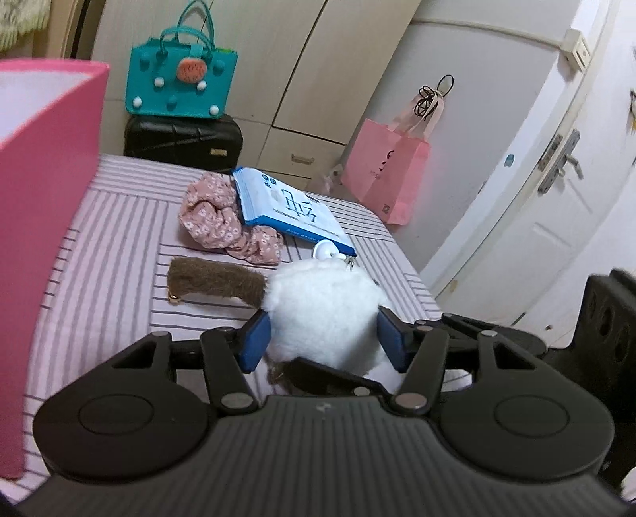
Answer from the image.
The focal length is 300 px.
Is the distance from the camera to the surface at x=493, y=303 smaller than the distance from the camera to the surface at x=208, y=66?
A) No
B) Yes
A

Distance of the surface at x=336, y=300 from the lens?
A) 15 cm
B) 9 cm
A

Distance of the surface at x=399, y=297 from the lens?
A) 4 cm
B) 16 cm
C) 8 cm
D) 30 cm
D

